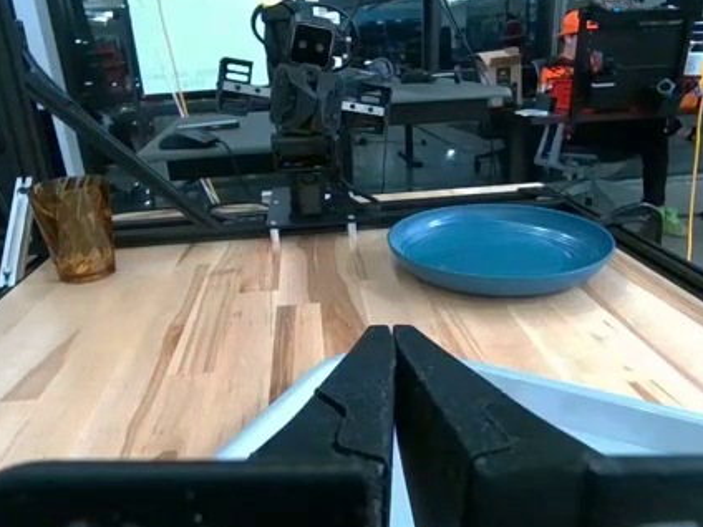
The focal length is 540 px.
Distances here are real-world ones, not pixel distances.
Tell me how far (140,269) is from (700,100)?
255.2 centimetres

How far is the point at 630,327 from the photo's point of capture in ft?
1.578

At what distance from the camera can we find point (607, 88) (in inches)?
89.34

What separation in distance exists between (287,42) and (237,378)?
356 mm

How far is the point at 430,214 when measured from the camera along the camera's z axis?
709 millimetres

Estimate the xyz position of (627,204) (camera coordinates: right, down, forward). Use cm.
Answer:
(35.1, -7.5, 68.6)

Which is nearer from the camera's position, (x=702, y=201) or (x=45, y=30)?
(x=45, y=30)

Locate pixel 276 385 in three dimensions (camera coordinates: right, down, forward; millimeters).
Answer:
(-60, 96, 426)

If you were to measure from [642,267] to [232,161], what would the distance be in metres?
0.775

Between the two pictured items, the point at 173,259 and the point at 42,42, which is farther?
the point at 42,42

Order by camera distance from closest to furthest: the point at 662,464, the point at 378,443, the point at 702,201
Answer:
the point at 662,464 → the point at 378,443 → the point at 702,201

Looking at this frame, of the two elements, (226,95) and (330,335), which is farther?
(226,95)

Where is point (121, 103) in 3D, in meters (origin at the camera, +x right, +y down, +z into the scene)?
(-1.425, -0.993, 3.290)

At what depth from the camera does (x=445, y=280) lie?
0.552m

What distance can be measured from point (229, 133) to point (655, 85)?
195.9 centimetres

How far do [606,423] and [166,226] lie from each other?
0.634 meters

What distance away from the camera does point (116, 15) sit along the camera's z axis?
3.113m

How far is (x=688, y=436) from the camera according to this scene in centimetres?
32.6

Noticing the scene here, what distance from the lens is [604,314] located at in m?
0.506

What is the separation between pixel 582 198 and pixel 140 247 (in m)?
0.630

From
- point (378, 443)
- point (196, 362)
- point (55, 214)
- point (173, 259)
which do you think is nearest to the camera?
point (378, 443)

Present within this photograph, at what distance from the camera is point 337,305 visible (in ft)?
1.800

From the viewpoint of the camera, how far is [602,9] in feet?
7.051
